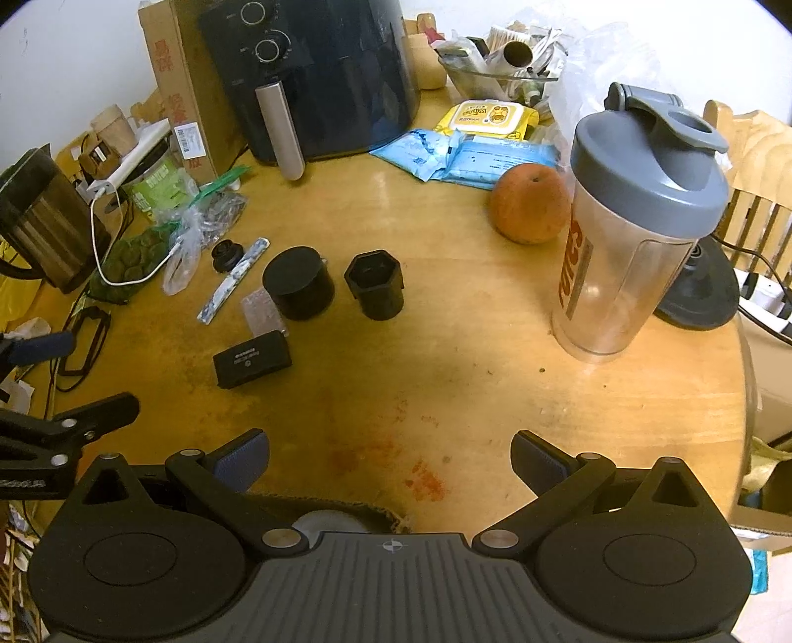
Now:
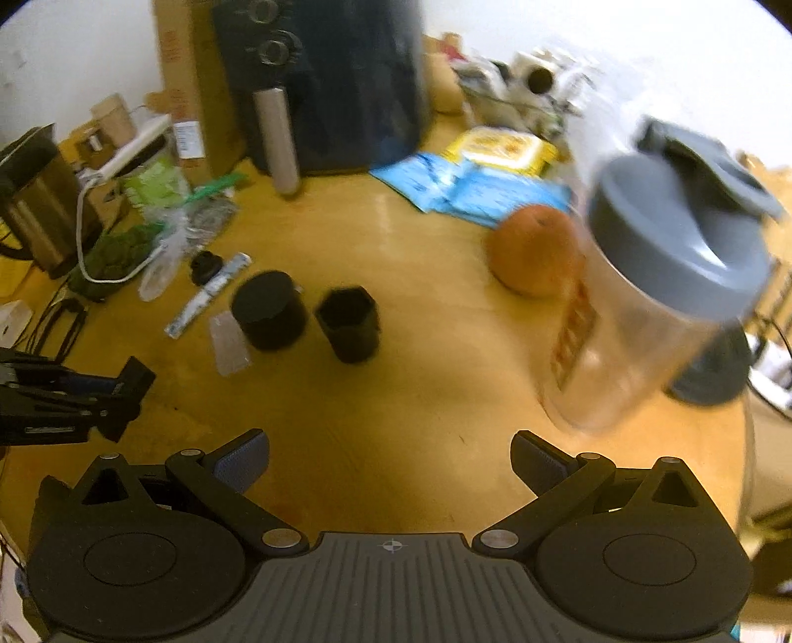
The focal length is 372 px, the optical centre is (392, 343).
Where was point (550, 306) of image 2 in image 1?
[549, 251]
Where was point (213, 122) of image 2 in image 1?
[210, 122]
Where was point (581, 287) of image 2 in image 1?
[574, 224]
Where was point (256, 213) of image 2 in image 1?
[265, 202]
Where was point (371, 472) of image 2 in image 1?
[412, 411]
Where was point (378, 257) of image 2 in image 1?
[389, 227]
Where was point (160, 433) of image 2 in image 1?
[207, 410]
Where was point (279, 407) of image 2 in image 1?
[320, 367]
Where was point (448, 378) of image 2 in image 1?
[469, 322]
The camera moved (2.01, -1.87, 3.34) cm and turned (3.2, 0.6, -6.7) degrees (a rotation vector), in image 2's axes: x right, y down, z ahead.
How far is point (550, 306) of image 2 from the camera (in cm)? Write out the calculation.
Same point in image 1: (549, 251)
Lens distortion: too large to triangulate
Depth ≈ 30.2 cm
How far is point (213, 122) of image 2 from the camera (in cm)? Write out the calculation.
Same point in image 1: (210, 122)
Lens distortion: too large to triangulate
Depth ≈ 41.3 cm
